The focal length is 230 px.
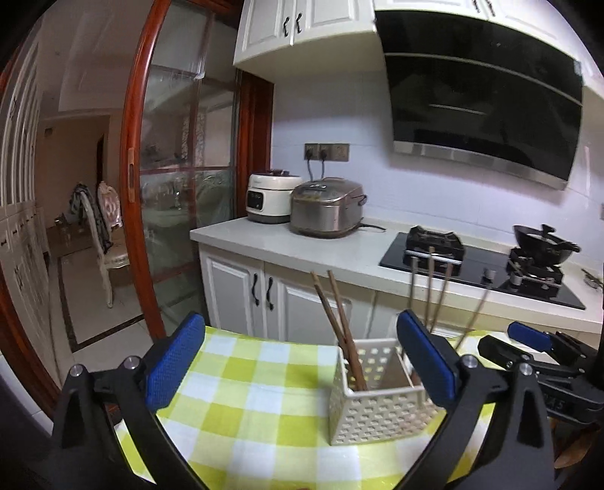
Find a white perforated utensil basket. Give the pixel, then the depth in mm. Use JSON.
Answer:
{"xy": [377, 411], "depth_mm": 195}

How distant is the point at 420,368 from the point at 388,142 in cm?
111.0

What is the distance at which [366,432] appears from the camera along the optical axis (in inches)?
8.62

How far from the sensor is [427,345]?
0.271 ft

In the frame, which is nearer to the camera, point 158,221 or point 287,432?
point 287,432

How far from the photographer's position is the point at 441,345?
7.9 centimetres

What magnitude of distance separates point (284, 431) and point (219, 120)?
135.2cm

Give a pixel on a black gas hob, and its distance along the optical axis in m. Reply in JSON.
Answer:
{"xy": [479, 264], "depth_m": 0.633}

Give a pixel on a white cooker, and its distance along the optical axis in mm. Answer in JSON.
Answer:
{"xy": [269, 204], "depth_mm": 1011}

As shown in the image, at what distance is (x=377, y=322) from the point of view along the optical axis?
62.0cm

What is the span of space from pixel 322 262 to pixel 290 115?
97.6cm

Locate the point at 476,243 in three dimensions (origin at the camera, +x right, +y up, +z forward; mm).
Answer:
(804, 23, 846)

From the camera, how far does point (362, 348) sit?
0.848ft

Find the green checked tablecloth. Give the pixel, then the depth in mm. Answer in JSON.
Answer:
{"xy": [241, 392], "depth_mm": 321}

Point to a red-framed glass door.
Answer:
(181, 189)

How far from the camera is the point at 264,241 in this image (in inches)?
31.95

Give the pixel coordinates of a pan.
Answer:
[543,251]

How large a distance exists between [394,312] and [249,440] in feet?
1.59

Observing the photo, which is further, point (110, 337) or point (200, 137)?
point (110, 337)

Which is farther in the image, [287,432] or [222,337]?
[222,337]

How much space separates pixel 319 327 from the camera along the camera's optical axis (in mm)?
733

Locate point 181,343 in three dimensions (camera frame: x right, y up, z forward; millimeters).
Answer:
(-54, -43, 88)

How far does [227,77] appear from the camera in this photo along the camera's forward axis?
1018 millimetres
